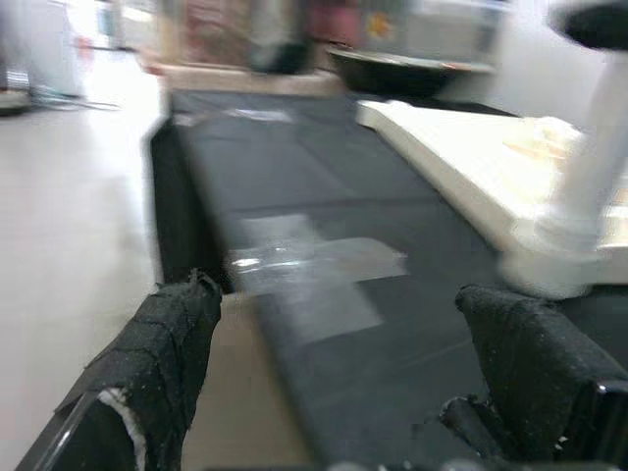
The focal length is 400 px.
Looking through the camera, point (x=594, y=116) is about 0.264 m away.
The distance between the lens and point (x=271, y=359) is 0.219 m.
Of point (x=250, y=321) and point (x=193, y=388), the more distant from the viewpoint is point (x=250, y=321).
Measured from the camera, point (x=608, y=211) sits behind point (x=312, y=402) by 0.085 m.
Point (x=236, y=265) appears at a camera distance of 0.287 m.
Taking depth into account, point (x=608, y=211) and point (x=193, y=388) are 0.300 m apart.
